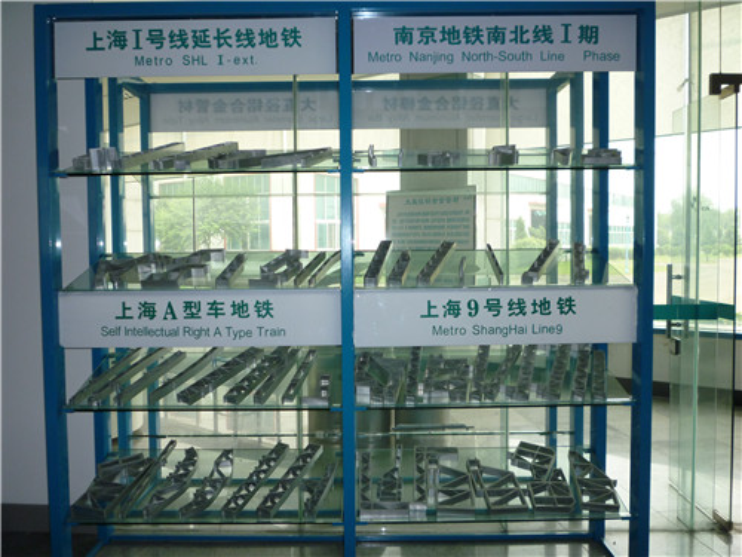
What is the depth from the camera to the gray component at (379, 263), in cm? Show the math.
Edges: (385, 239), (368, 287)
Real size parallel to the image plane ≈ 18.8 cm
Apparent size = √((385 - 368)² + (287 - 239)²) = 51 px
Focal length ≈ 620 px
Depth = focal length × real size / apparent size = 620 × 18.8 / 51 = 228.5 cm
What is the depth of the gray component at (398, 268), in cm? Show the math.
Edges: (404, 250), (393, 287)
Real size parallel to the image plane ≈ 14.1 cm
Apparent size = √((404 - 393)² + (287 - 250)²) = 39 px
Depth = focal length × real size / apparent size = 620 × 14.1 / 39 = 224.2 cm
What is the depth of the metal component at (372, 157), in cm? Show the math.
Edges: (370, 144), (373, 167)
Real size parallel to the image plane ≈ 8.4 cm
Apparent size = √((373 - 370)² + (167 - 144)²) = 23 px
Depth = focal length × real size / apparent size = 620 × 8.4 / 23 = 226.4 cm
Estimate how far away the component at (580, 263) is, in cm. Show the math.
Edges: (580, 242), (580, 284)
Real size parallel to the image plane ≈ 15.9 cm
Apparent size = 284 - 242 = 42 px
Depth = focal length × real size / apparent size = 620 × 15.9 / 42 = 234.7 cm
